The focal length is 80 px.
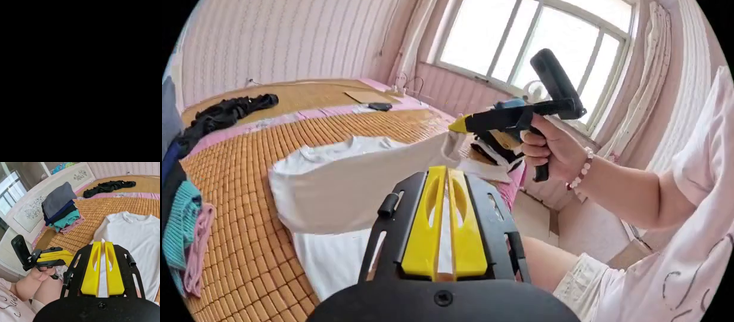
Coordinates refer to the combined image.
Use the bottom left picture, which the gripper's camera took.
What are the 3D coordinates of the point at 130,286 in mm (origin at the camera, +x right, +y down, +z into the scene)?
(39, 37, 52)

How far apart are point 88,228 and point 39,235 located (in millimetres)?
779

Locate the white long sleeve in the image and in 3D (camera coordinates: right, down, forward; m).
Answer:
[140, 236], at (0.368, -0.037, 0.410)

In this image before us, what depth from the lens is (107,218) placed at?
624 millimetres

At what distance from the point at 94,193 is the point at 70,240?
2.573ft

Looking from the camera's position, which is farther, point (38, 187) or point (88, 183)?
point (88, 183)

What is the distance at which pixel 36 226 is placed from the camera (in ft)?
3.780

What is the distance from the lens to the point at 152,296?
21.6cm

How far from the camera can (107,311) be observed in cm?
3.8

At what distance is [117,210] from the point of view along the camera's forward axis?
647 millimetres

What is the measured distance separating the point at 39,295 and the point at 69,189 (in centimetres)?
82.3

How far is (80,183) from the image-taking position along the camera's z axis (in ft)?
4.657

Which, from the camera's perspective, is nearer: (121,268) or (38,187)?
(121,268)

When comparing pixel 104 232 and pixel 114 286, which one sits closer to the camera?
pixel 114 286

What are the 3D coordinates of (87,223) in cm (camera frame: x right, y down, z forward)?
(6.4, -16.4, 72.6)

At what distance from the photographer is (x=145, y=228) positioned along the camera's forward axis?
41.5cm

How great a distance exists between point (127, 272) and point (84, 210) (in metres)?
0.925

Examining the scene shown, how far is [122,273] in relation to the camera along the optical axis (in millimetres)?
64
